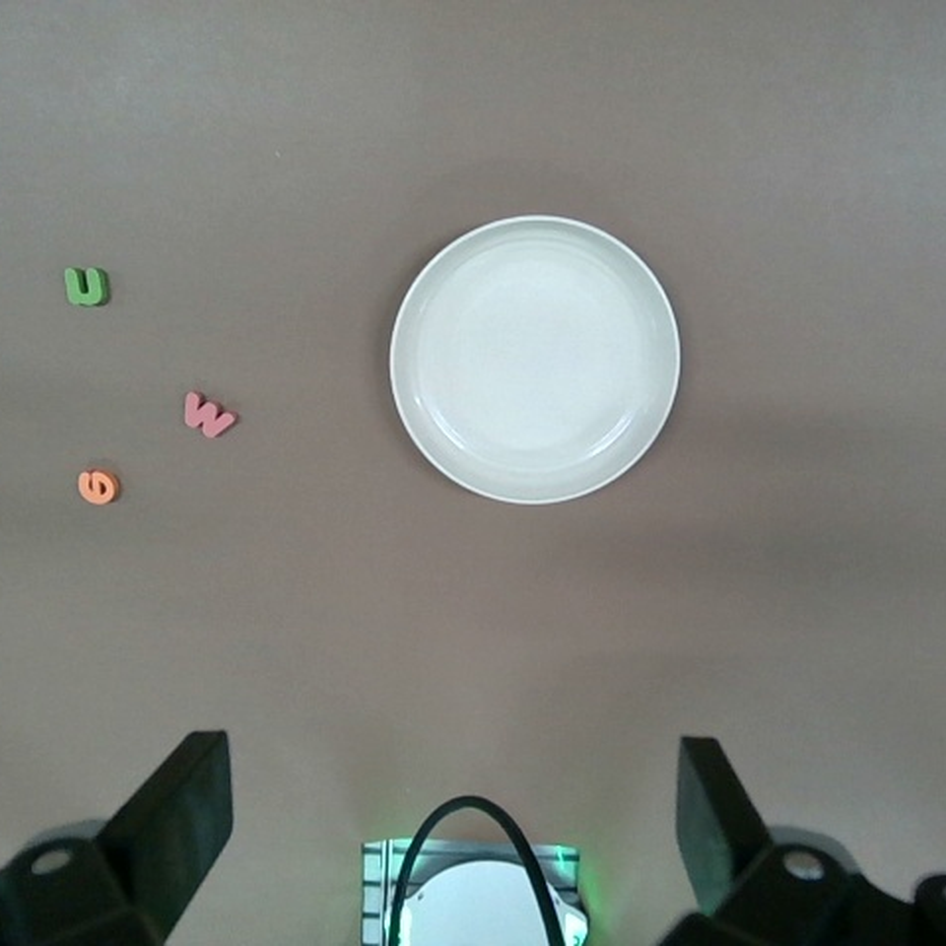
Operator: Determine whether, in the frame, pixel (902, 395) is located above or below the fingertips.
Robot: Above
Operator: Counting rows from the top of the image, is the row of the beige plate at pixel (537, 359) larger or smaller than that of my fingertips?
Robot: Smaller
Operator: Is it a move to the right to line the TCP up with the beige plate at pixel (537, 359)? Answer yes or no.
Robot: Yes
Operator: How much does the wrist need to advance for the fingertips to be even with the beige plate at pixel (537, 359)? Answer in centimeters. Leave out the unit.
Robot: 39.1
